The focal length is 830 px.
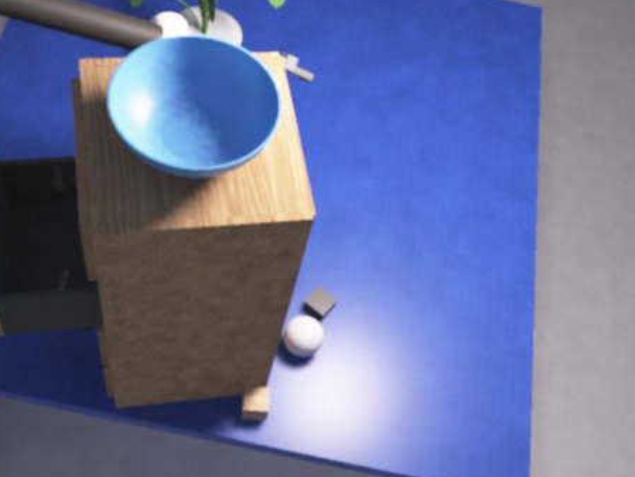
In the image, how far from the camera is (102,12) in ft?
3.60

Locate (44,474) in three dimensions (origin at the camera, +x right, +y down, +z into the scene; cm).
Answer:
(-69.3, 59.8, 204.0)

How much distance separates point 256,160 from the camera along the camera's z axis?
94.5 cm

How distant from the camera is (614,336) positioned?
2.54 metres

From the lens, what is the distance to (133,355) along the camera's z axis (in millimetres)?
1134

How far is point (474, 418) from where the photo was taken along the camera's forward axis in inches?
54.30

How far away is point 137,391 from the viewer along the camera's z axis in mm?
1246

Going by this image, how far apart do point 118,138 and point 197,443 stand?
54.52 inches

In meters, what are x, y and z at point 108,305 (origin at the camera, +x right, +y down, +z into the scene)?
(-0.255, 0.081, 0.996)

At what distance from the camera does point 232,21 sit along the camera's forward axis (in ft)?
5.24

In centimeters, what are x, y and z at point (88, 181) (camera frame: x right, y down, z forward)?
(-24.8, -6.1, 89.4)

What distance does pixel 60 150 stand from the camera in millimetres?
1531

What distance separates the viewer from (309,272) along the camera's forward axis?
1.48 metres

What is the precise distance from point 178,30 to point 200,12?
1.531ft
